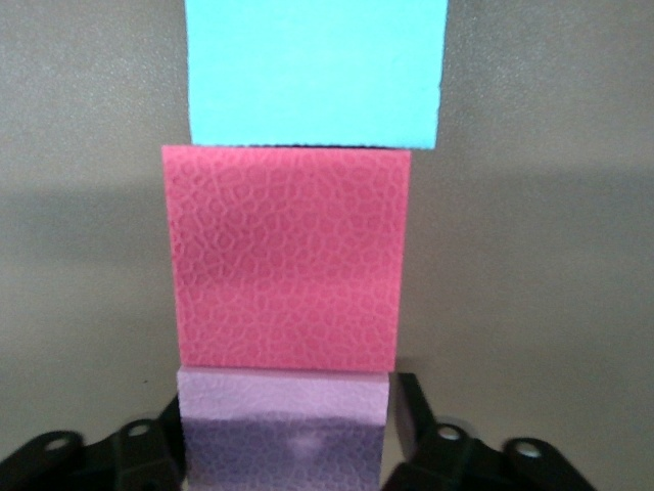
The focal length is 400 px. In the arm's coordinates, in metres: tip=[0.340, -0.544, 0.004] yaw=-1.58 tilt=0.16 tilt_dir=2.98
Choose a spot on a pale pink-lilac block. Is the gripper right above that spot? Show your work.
Pale pink-lilac block: at (284, 421)
Where the gripper would land: (307, 383)
Error right in the picture ≈ 0.000 m
Error up in the picture ≈ 0.028 m (as if seen from straight overhead; perspective puts the point's pixel below the landing spot)
Picture right, in the arm's axes = (cos(yaw), sin(yaw)) = (cos(-1.58), sin(-1.58)) = (-0.009, -1.000)
Picture up, in the arm's axes = (-sin(yaw), cos(yaw)) = (1.000, -0.009)
Move = error right × picture right + error up × picture up = 0.000 × (-0.009, -1.000) + 0.028 × (1.000, -0.009) = (0.028, 0.000) m
New position = tip + move = (0.340, -0.544) + (0.028, 0.000) = (0.368, -0.544) m
Distance to move = √(0.028² + 0.000²) = 0.028 m
Lined up (within 0.02 m)? 0.028 ≥ 0.02, so no
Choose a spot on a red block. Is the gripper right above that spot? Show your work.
Red block: at (286, 256)
Where the gripper would land: (307, 383)
Error right in the picture ≈ 0.002 m
Error up in the picture ≈ 0.075 m
Picture right, in the arm's axes = (cos(yaw), sin(yaw)) = (cos(-1.58), sin(-1.58)) = (-0.009, -1.000)
Picture up, in the arm's axes = (-sin(yaw), cos(yaw)) = (1.000, -0.009)
Move = error right × picture right + error up × picture up = 0.002 × (-0.009, -1.000) + 0.075 × (1.000, -0.009) = (0.075, -0.003) m
New position = tip + move = (0.340, -0.544) + (0.075, -0.003) = (0.415, -0.547) m
Distance to move = √(0.075² + (-0.003)²) = 0.075 m
Lined up (within 0.02 m)? 0.075 ≥ 0.02, so no
